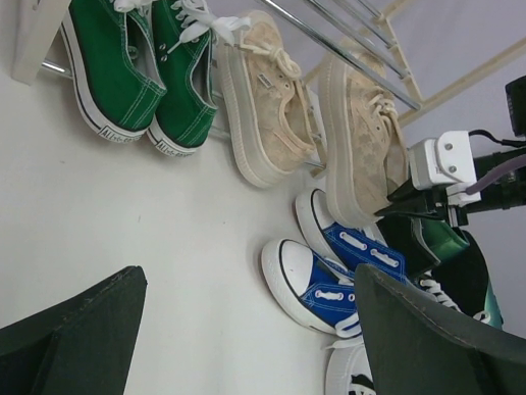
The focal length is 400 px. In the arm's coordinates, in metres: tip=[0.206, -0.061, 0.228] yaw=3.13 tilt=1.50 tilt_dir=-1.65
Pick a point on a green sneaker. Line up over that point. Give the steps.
Green sneaker: at (105, 25)
Going straight down, the gripper lands at: (54, 378)
Gap right in the picture: about -0.062 m (measured in the arm's xy plane; from this camera angle, the point appears right of the landing spot)
Gap up in the picture: about 0.277 m
Picture right, in the arm's axes = (cos(yaw), sin(yaw)) = (cos(3.13), sin(3.13)) = (-1.000, 0.012)
Picture up, in the arm's axes = (-sin(yaw), cos(yaw)) = (-0.012, -1.000)
Move = gap right * picture right + gap up * picture up = -0.062 * (-1.000, 0.012) + 0.277 * (-0.012, -1.000) = (0.059, -0.278) m
Goal = tip + move = (0.206, -0.061) + (0.059, -0.278) = (0.265, -0.339) m
Length of the move = sqrt(0.059^2 + (-0.278)^2) = 0.284 m
Lined up before moving (within 0.02 m)? 0.284 >= 0.02, so no
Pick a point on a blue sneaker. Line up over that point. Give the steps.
Blue sneaker: at (312, 287)
Going straight down, the gripper lands at: (54, 378)
Gap right in the picture: about 0.245 m
Gap up in the picture: about 0.135 m
Picture right, in the arm's axes = (cos(yaw), sin(yaw)) = (cos(3.13), sin(3.13)) = (-1.000, 0.012)
Picture up, in the arm's axes = (-sin(yaw), cos(yaw)) = (-0.012, -1.000)
Move = gap right * picture right + gap up * picture up = 0.245 * (-1.000, 0.012) + 0.135 * (-0.012, -1.000) = (-0.247, -0.132) m
Goal = tip + move = (0.206, -0.061) + (-0.247, -0.132) = (-0.041, -0.193) m
Length of the move = sqrt((-0.247)^2 + (-0.132)^2) = 0.280 m
Lined up before moving (within 0.02 m)? 0.280 >= 0.02, so no
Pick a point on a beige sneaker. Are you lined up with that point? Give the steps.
Beige sneaker: at (266, 98)
Going straight down, the gripper lands at: (54, 378)
Gap right in the picture: about 0.125 m
Gap up in the picture: about 0.319 m
Picture right, in the arm's axes = (cos(yaw), sin(yaw)) = (cos(3.13), sin(3.13)) = (-1.000, 0.012)
Picture up, in the arm's axes = (-sin(yaw), cos(yaw)) = (-0.012, -1.000)
Move = gap right * picture right + gap up * picture up = 0.125 * (-1.000, 0.012) + 0.319 * (-0.012, -1.000) = (-0.129, -0.318) m
Goal = tip + move = (0.206, -0.061) + (-0.129, -0.318) = (0.077, -0.379) m
Length of the move = sqrt((-0.129)^2 + (-0.318)^2) = 0.343 m
Lined up (within 0.02 m)? 0.343 >= 0.02, so no
